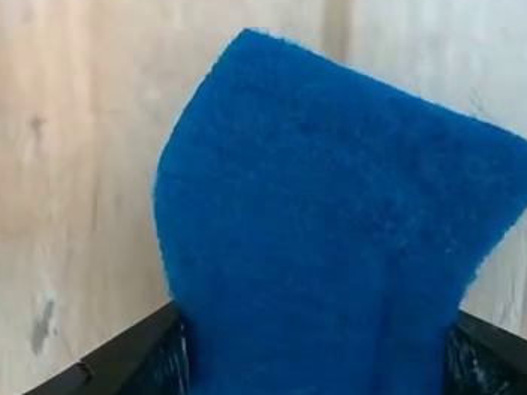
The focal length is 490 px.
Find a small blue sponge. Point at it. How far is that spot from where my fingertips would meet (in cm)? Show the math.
Where the fingertips would meet: at (301, 314), depth ~ 11.0 cm
Small blue sponge: at (331, 255), depth ~ 9.1 cm
Forward = object depth - fingertip depth = 9.1 - 11.0 = -1.9 cm
Right of the fingertips ~ 0.4 cm
Down from the fingertips ~ -1.4 cm
Straight-line distance = sqrt(forward**2 + right**2 + down**2) = sqrt((-1.9)**2 + 0.4**2 + (-1.4)**2) = 2.4 cm
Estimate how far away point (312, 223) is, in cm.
9.0
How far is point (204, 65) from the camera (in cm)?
9.2
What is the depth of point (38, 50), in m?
0.092
